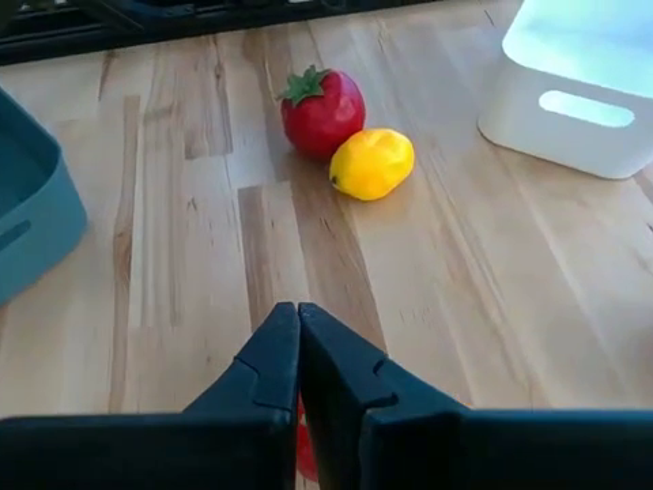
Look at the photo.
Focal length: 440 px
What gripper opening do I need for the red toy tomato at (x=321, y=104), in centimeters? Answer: Something like 6.5 centimeters.
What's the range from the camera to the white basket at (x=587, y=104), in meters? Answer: The camera is 0.305 meters from the white basket at (x=587, y=104).
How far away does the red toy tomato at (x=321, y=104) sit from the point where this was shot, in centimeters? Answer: I'd estimate 33.1 centimeters.
